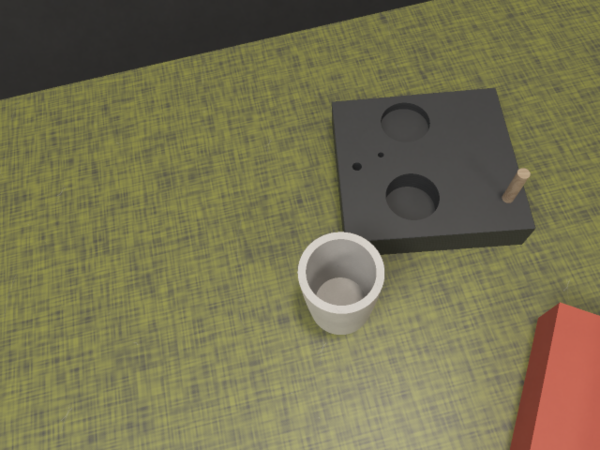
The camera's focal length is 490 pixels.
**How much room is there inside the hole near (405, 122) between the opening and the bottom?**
about 0.8 centimetres

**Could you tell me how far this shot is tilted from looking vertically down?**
about 26°

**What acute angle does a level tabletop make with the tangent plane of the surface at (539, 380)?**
about 89°

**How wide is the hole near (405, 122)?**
about 3.9 centimetres

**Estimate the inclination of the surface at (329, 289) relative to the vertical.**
about 90°

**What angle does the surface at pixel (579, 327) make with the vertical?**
about 90°

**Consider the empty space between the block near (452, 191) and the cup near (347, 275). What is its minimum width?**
about 1.3 centimetres

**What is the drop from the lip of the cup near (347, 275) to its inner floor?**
about 6.3 centimetres

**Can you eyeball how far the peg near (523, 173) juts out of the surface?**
about 3.4 centimetres

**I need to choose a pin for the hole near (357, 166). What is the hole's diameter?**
about 0.7 centimetres

